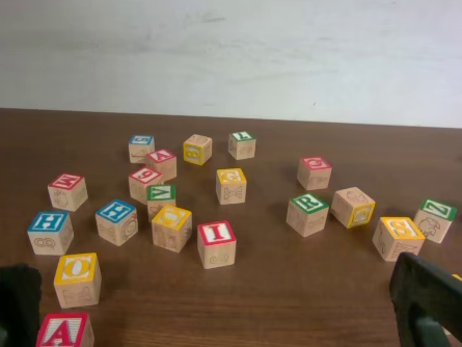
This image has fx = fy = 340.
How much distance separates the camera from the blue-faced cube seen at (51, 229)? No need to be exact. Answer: 316 mm
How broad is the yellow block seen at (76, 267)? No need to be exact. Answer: 31 mm
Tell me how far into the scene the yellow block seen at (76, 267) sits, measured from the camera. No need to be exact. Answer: 277 mm
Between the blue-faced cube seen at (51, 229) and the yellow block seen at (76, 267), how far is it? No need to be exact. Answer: 60 mm
